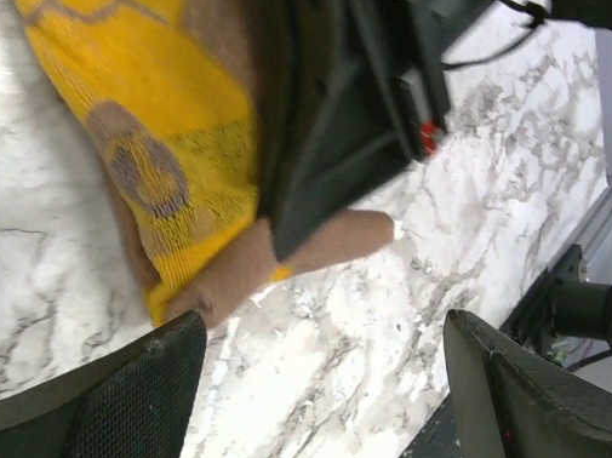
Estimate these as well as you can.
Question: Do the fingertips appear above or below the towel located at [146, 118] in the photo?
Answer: below

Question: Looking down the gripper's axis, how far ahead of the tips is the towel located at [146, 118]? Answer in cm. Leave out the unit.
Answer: 10

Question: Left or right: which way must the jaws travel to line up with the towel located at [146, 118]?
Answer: left

